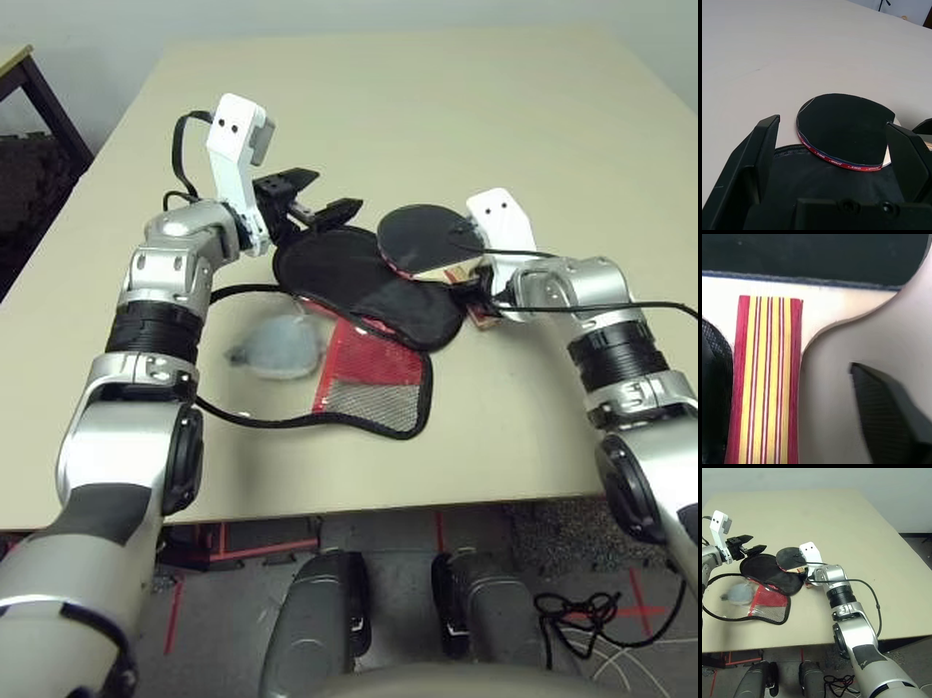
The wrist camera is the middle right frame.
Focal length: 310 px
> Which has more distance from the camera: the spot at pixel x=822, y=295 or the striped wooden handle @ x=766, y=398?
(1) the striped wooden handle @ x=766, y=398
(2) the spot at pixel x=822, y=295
2
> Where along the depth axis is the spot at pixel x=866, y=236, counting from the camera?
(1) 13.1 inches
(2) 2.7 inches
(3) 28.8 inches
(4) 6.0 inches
4
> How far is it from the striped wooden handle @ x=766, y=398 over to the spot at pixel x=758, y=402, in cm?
0.3 centimetres
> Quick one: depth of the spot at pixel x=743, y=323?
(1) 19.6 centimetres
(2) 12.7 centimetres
2
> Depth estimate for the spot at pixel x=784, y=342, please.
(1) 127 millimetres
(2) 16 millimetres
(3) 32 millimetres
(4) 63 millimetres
1
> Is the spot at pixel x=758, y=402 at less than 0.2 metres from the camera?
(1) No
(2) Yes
2
